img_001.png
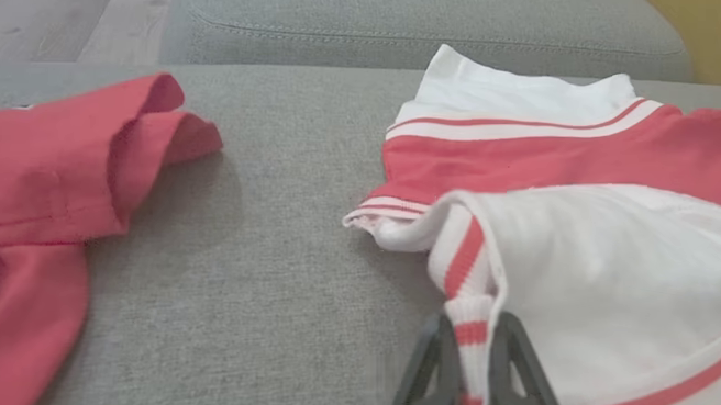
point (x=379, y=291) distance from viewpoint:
7.6 in
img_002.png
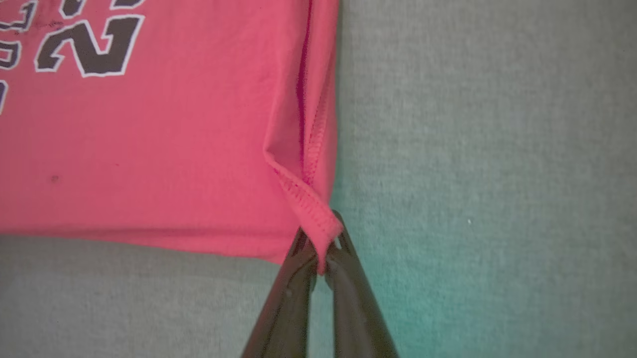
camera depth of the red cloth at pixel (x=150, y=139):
5.3 in
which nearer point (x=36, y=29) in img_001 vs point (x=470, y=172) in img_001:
point (x=470, y=172) in img_001
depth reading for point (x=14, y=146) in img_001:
7.6 in
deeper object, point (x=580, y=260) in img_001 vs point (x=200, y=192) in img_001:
point (x=200, y=192) in img_001
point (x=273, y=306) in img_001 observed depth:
7.4 in
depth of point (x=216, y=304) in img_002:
5.2 in
